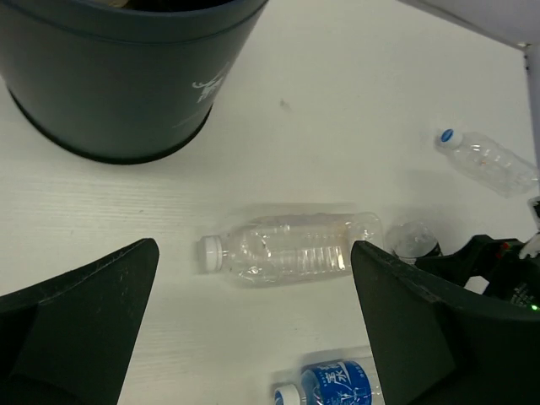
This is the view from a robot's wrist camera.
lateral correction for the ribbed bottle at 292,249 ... right
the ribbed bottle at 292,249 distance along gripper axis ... 0.131 meters
